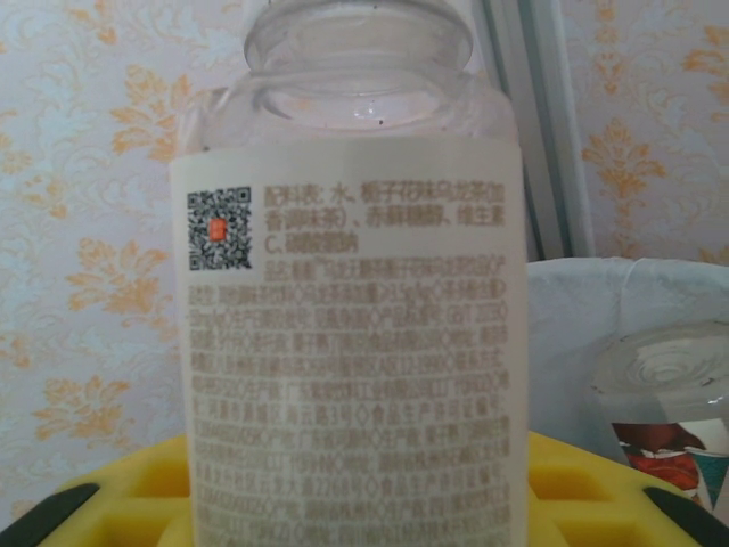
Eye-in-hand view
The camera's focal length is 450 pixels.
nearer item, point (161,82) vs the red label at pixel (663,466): red label at pixel (663,466)
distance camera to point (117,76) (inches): 8.6
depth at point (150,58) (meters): 0.220
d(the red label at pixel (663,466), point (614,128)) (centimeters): 19.0
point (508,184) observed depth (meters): 0.058
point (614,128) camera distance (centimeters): 26.3
